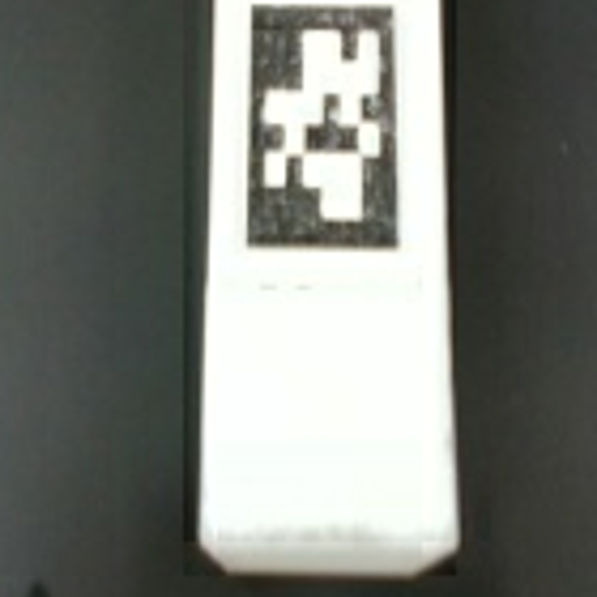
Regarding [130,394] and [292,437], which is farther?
[130,394]

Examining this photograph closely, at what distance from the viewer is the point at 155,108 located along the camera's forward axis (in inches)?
4.91

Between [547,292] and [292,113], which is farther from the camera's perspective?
[547,292]

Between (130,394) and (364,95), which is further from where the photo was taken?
(130,394)

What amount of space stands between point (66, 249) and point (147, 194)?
1.5 cm

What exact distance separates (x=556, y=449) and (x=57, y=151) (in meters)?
0.093

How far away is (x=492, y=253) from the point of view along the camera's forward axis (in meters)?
0.119

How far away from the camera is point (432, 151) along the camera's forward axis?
0.091m

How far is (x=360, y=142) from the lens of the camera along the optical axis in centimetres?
9.1

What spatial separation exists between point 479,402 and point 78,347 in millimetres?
69

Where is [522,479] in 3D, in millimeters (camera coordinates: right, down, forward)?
(37, 17, 112)

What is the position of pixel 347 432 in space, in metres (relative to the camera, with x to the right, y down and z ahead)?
(0.006, 0.010, 0.085)

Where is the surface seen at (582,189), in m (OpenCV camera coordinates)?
(0.051, -0.011, 0.121)

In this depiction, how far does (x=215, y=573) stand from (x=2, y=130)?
61 mm

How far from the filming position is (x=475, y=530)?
111mm

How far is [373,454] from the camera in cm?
8.4

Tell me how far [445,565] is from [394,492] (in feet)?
0.101

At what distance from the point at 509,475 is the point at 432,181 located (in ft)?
0.123

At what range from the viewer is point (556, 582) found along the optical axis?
0.109 m

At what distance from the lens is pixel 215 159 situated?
3.60 inches

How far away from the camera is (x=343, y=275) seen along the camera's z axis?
0.290ft
